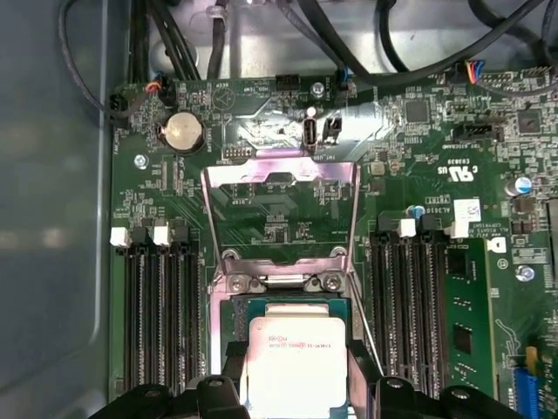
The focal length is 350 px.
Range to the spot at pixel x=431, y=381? It's roughly 0.166 m from the lens.
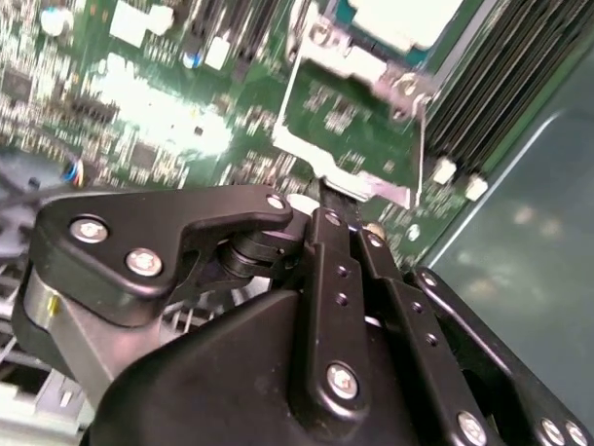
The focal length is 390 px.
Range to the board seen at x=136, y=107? It's roughly 0.175 m from the lens.
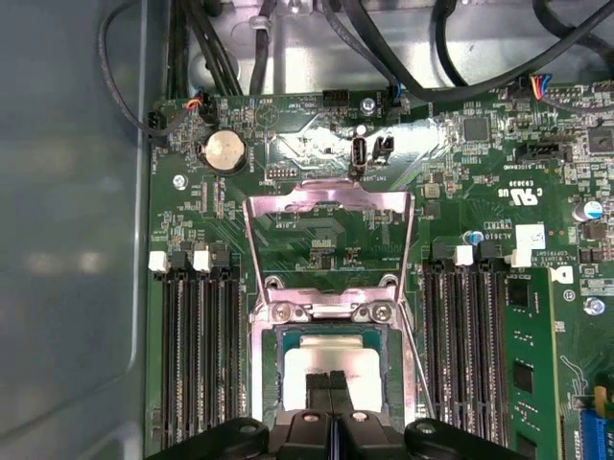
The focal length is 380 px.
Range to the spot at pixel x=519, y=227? It's roughly 0.178 m from the lens.
